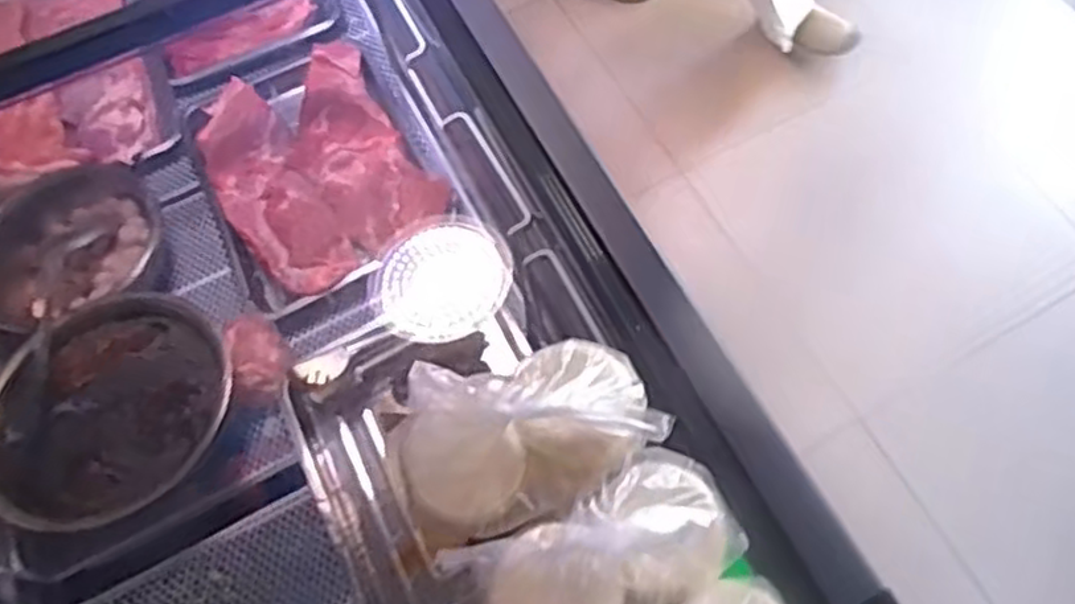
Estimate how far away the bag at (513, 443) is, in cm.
63.1
